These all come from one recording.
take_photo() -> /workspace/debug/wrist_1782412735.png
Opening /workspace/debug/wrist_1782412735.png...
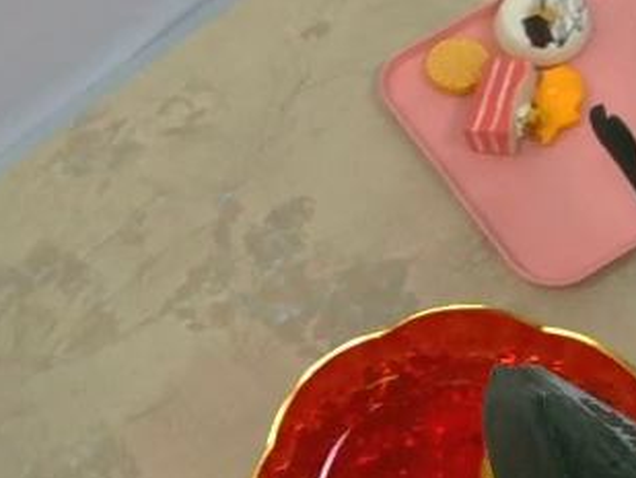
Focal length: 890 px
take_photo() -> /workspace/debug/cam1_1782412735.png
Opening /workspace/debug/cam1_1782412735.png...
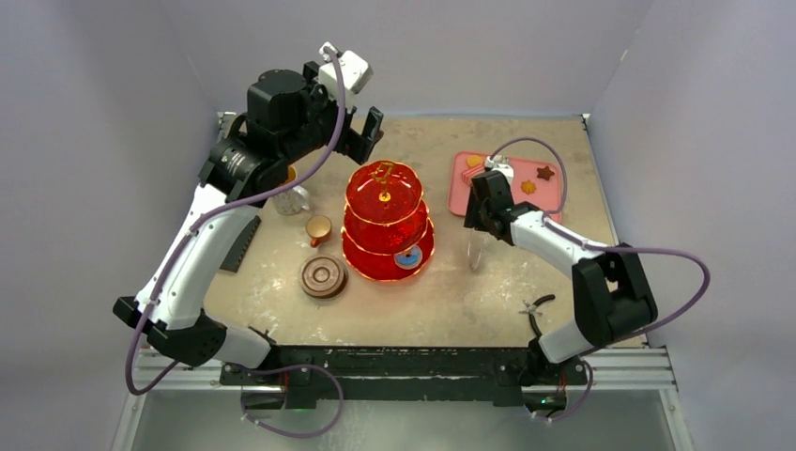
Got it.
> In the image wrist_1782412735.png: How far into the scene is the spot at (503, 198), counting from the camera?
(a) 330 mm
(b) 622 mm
(b)
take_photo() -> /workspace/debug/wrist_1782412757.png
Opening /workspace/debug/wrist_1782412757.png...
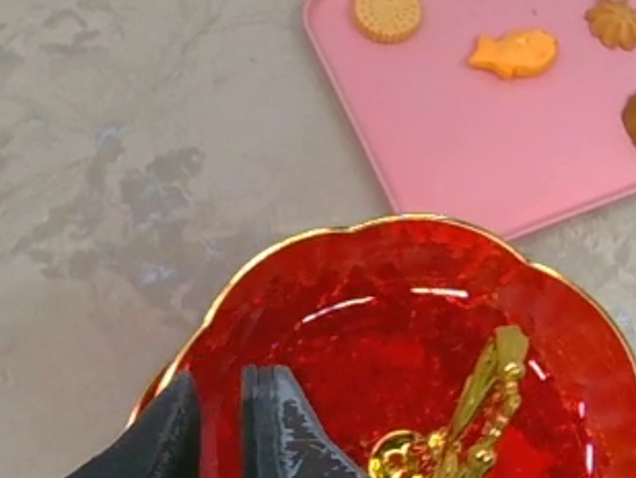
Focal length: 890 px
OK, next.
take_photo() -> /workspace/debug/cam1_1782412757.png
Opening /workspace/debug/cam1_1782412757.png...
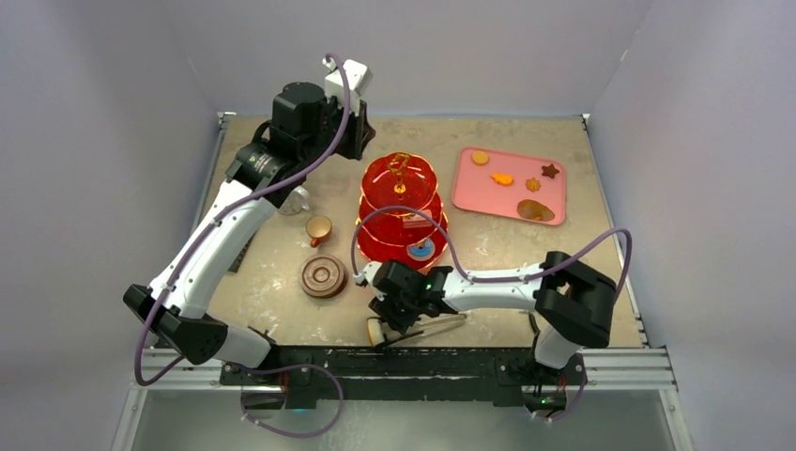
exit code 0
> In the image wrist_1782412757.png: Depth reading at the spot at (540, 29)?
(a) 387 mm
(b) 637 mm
(b)
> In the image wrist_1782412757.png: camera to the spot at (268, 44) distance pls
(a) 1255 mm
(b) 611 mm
(b)
